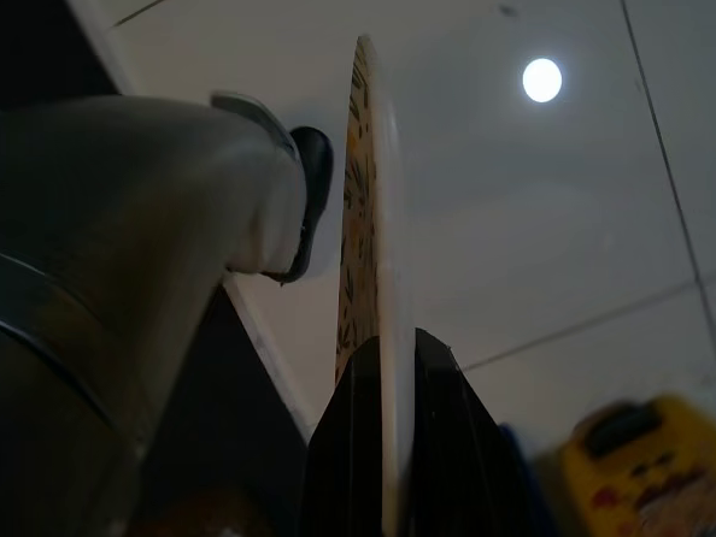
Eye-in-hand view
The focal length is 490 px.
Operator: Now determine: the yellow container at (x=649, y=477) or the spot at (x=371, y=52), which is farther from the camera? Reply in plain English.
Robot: Comparing how far the yellow container at (x=649, y=477) and the spot at (x=371, y=52) are from the camera, the farther is the yellow container at (x=649, y=477).
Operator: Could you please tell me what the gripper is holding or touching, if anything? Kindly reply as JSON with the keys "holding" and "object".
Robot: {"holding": true, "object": "thin flat item with a patterned side"}
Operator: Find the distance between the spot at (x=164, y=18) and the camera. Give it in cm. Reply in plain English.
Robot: The camera sees the spot at (x=164, y=18) at a depth of 56.5 cm.
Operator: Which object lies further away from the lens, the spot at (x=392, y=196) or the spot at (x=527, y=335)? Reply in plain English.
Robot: When the spot at (x=392, y=196) and the spot at (x=527, y=335) are compared by camera distance, the farther is the spot at (x=527, y=335).
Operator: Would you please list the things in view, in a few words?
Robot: Patterned flat item, grey curved object, yellow item, black gripper
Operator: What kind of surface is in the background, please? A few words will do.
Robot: Pale, glossy tiles
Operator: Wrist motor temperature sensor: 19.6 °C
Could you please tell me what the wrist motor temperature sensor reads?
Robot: The wrist motor temperature sensor reads 19.6 °C.
